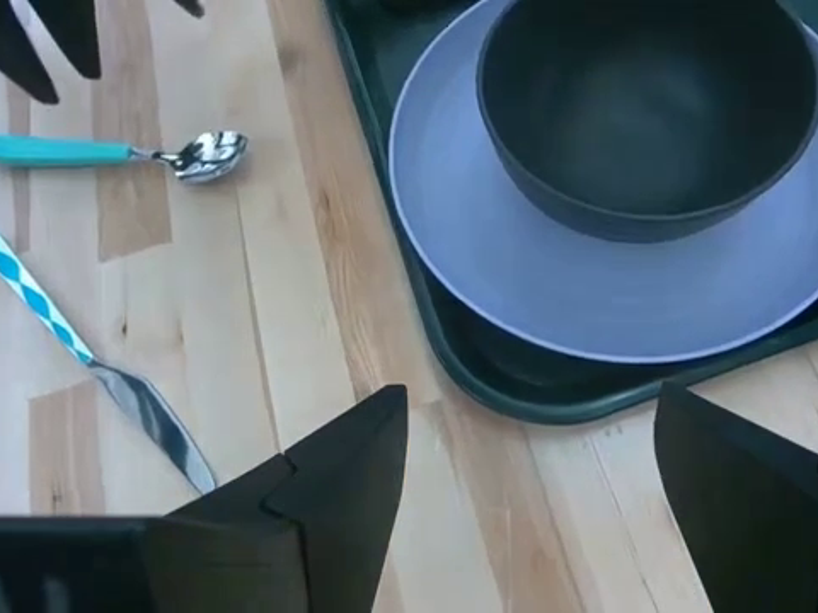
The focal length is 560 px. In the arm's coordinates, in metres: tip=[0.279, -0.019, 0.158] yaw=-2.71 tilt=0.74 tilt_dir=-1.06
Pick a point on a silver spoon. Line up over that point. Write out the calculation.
Silver spoon: at (212, 154)
Where the gripper would land: (528, 481)
Gap right in the picture ≈ -0.189 m
Gap up in the picture ≈ 0.194 m
Picture right, in the arm's axes = (cos(yaw), sin(yaw)) = (cos(-2.71), sin(-2.71)) = (-0.908, -0.418)
Picture up, in the arm's axes = (-sin(yaw), cos(yaw)) = (0.418, -0.908)
Move = gap right * picture right + gap up * picture up = -0.189 * (-0.908, -0.418) + 0.194 * (0.418, -0.908) = (0.253, -0.097) m
Goal = tip + move = (0.279, -0.019) + (0.253, -0.097) = (0.532, -0.116) m
Distance to move = sqrt(0.253^2 + (-0.097)^2) = 0.271 m
Lined up to begin with (within 0.02 m)? 0.271 >= 0.02, so no
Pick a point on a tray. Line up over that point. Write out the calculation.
Tray: at (541, 385)
Where the gripper would land: (528, 481)
Gap right in the picture ≈ 0.008 m
Gap up in the picture ≈ 0.045 m
Picture right, in the arm's axes = (cos(yaw), sin(yaw)) = (cos(-2.71), sin(-2.71)) = (-0.908, -0.418)
Picture up, in the arm's axes = (-sin(yaw), cos(yaw)) = (0.418, -0.908)
Move = gap right * picture right + gap up * picture up = 0.008 * (-0.908, -0.418) + 0.045 * (0.418, -0.908) = (0.012, -0.044) m
Goal = tip + move = (0.279, -0.019) + (0.012, -0.044) = (0.291, -0.063) m
Distance to move = sqrt(0.012^2 + (-0.044)^2) = 0.046 m
Lined up to begin with (within 0.02 m)? 0.046 >= 0.02, so no
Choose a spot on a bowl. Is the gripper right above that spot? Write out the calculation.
Bowl: at (651, 94)
Where the gripper would land: (528, 481)
Gap right in the picture ≈ 0.073 m
Gap up in the picture ≈ 0.197 m
Picture right, in the arm's axes = (cos(yaw), sin(yaw)) = (cos(-2.71), sin(-2.71)) = (-0.908, -0.418)
Picture up, in the arm's axes = (-sin(yaw), cos(yaw)) = (0.418, -0.908)
Move = gap right * picture right + gap up * picture up = 0.073 * (-0.908, -0.418) + 0.197 * (0.418, -0.908) = (0.016, -0.209) m
Goal = tip + move = (0.279, -0.019) + (0.016, -0.209) = (0.295, -0.228) m
Distance to move = sqrt(0.016^2 + (-0.209)^2) = 0.210 m
Lined up (within 0.02 m)? 0.210 >= 0.02, so no
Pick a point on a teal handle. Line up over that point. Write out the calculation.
Teal handle: at (7, 150)
Where the gripper would land: (528, 481)
Gap right in the picture ≈ -0.326 m
Gap up in the picture ≈ 0.203 m
Picture right, in the arm's axes = (cos(yaw), sin(yaw)) = (cos(-2.71), sin(-2.71)) = (-0.908, -0.418)
Picture up, in the arm's axes = (-sin(yaw), cos(yaw)) = (0.418, -0.908)
Move = gap right * picture right + gap up * picture up = -0.326 * (-0.908, -0.418) + 0.203 * (0.418, -0.908) = (0.381, -0.048) m
Goal = tip + move = (0.279, -0.019) + (0.381, -0.048) = (0.660, -0.067) m
Distance to move = sqrt(0.381^2 + (-0.048)^2) = 0.384 m
Lined up to begin with (within 0.02 m)? 0.384 >= 0.02, so no
